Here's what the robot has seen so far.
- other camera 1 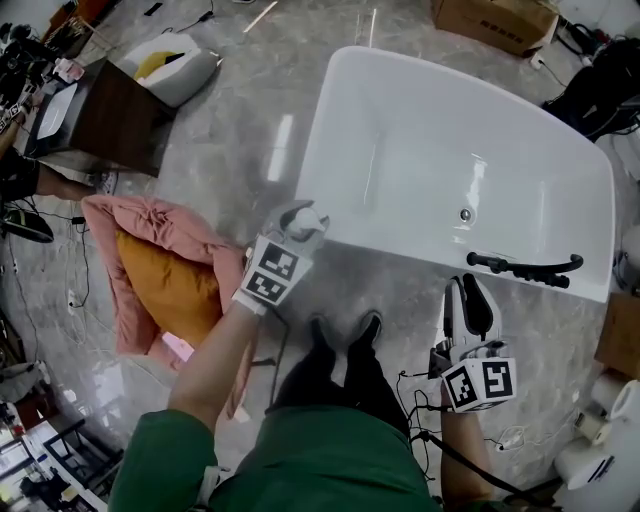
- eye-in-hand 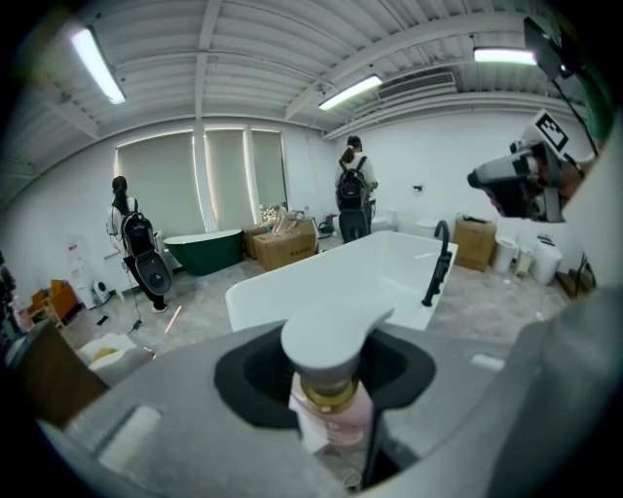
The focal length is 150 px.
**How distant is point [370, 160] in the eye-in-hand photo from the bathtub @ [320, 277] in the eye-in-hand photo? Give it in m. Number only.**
3.28

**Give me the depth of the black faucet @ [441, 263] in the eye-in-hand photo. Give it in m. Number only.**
0.39

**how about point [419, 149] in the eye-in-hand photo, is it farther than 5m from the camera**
no

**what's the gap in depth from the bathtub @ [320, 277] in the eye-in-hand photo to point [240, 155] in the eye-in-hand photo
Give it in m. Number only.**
1.51

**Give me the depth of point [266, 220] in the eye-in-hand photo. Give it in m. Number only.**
3.17

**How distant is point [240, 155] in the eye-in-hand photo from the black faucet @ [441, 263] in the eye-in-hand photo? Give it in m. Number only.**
3.42

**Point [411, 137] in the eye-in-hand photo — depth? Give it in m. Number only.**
2.21

